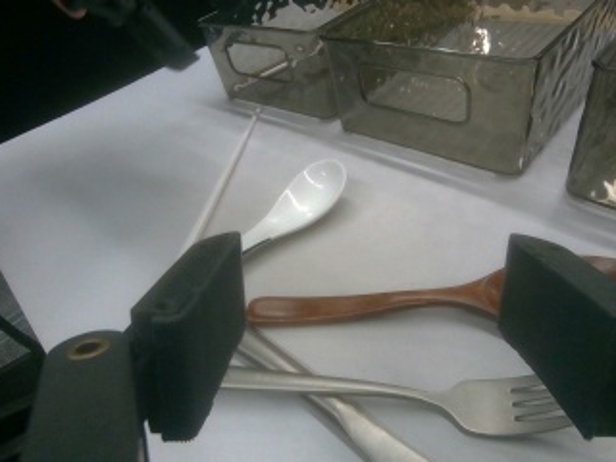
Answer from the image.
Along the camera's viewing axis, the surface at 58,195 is 37.0 centimeters out.
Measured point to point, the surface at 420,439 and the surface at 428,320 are 5.6 centimeters apart.
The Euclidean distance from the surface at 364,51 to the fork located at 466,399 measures 21.7 centimeters.
